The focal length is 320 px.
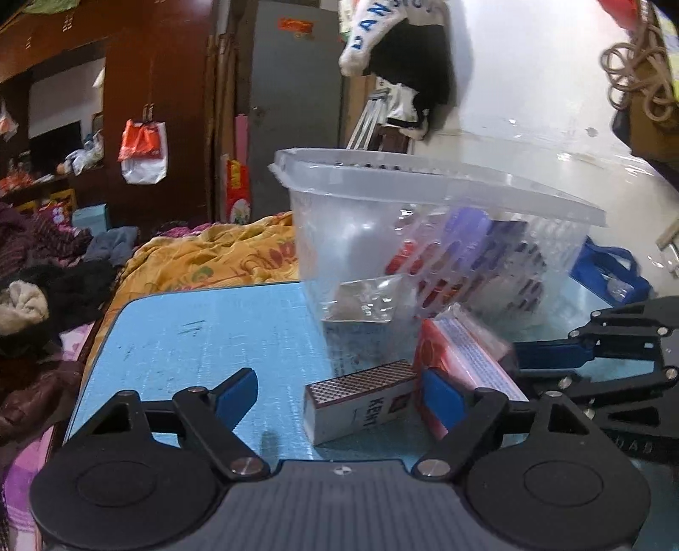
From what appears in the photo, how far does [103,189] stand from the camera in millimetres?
1699

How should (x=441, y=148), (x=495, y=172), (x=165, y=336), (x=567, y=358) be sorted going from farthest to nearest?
(x=441, y=148) > (x=495, y=172) > (x=165, y=336) > (x=567, y=358)

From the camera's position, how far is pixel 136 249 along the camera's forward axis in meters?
1.034

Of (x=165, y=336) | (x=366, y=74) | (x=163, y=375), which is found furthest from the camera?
(x=366, y=74)

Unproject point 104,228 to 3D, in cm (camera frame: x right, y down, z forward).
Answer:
(-165.7, -51.1, 173.8)

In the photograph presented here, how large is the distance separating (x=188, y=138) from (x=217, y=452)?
2.294m

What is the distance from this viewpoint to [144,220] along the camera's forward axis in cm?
192.8

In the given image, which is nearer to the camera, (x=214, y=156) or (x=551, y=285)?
(x=551, y=285)

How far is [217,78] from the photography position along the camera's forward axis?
1.844 m

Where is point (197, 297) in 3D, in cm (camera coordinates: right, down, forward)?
(-13.2, -0.3, 27.5)

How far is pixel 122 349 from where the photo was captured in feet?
0.668

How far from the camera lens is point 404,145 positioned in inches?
55.90

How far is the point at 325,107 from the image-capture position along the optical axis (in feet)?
7.398

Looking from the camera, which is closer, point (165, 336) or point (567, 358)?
point (567, 358)

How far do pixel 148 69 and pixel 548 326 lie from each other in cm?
245.3

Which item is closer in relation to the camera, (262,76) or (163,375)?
(163,375)

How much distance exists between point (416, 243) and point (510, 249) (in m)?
0.080

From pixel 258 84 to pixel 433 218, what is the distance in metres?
2.531

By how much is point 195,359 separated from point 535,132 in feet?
3.445

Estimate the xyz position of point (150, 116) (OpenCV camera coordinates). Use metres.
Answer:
(-1.278, -1.251, 1.590)

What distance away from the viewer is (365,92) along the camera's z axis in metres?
2.013

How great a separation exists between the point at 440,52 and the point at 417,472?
1476 mm

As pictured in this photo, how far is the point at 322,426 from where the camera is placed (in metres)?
0.148
